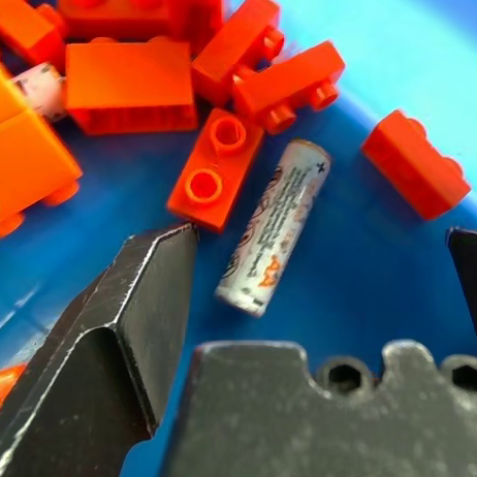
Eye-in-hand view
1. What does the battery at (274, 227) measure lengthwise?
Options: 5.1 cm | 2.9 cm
5.1 cm
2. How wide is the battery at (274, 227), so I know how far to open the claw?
1.4 cm
